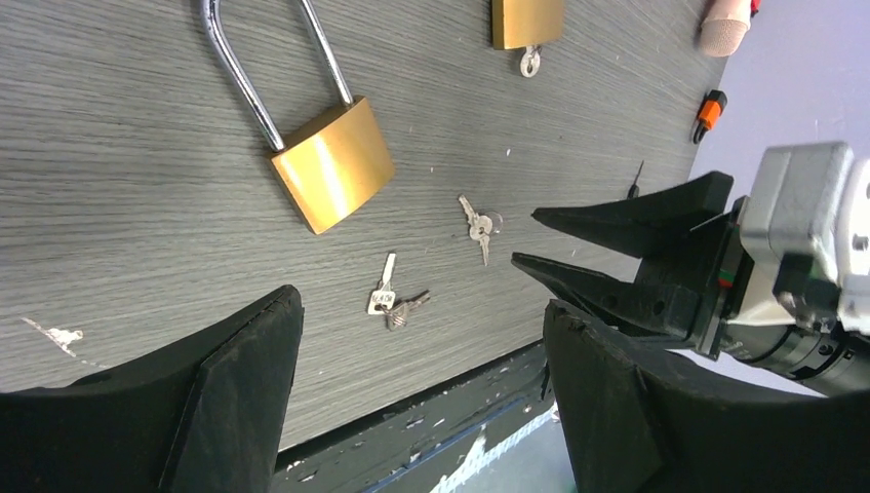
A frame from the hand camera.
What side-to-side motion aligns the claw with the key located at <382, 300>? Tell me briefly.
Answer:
Roughly 0.030m left.
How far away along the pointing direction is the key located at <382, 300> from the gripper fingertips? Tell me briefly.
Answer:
0.073m ahead.
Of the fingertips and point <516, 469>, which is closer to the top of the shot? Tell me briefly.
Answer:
The fingertips are nearer the top of the shot than point <516, 469>.
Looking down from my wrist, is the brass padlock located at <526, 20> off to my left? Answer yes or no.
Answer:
No.
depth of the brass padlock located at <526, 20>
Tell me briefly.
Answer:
Somewhere near 0.275m.
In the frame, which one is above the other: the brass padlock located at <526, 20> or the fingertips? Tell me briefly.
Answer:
In the frame, the brass padlock located at <526, 20> is above the fingertips.
